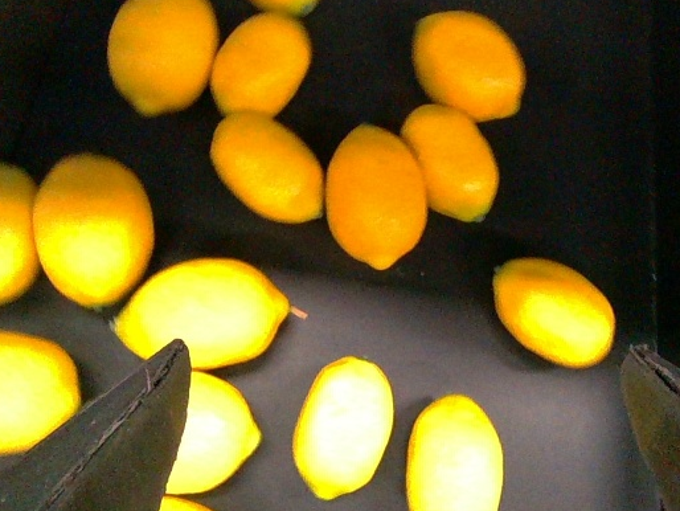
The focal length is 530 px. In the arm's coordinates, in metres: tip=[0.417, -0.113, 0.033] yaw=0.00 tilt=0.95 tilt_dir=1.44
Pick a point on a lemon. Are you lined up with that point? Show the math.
Lemon: pixel (343, 426)
Going straight down, the gripper lands at: (303, 431)
Gap right in the picture ≈ 0.020 m
Gap up in the picture ≈ 0.002 m
Picture right, in the arm's axes = (cos(yaw), sin(yaw)) = (cos(0.00), sin(0.00)) = (1.000, 0.000)
Picture up, in the arm's axes = (-sin(yaw), cos(yaw)) = (0.000, 1.000)
Move = gap right × picture right + gap up × picture up = 0.020 × (1.000, 0.000) + 0.002 × (0.000, 1.000) = (0.020, 0.002) m
Goal = tip + move = (0.417, -0.113) + (0.020, 0.002) = (0.437, -0.111) m
Distance to move = √(0.020² + 0.002²) = 0.02010 m
Lined up (within 0.02 m)? 0.02010 ≥ 0.02, so no
